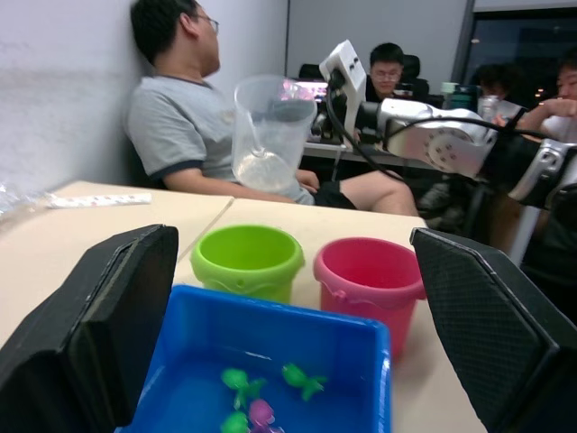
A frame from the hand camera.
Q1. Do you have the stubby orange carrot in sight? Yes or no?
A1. no

Q2. In terms of distance to the camera, which is greater: the grey shirt @ column 179, row 125 or the spot at pixel column 259, row 170? If something is missing from the image, reply unknown.
A2. the grey shirt @ column 179, row 125

